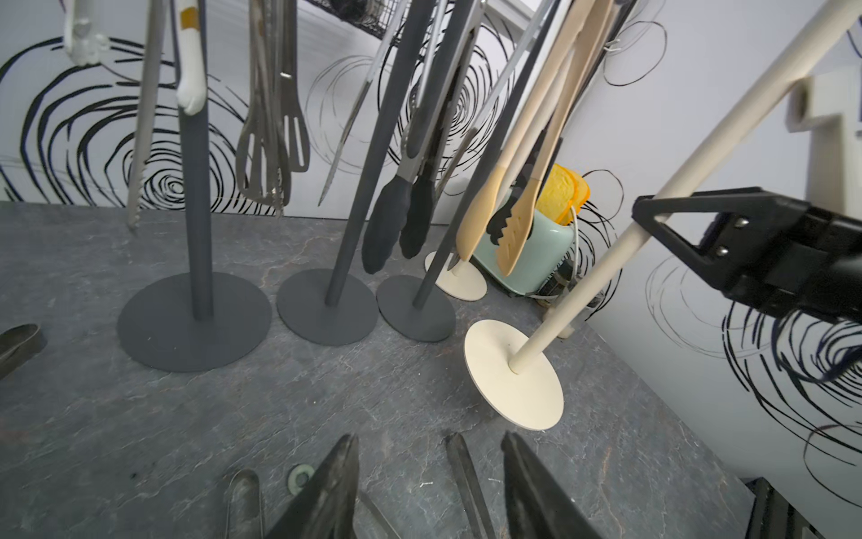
(1) Determine whether the dark pole at (x=384, y=117) is within 40 centimeters of the end-effector fingertips. True or false?
Solution: true
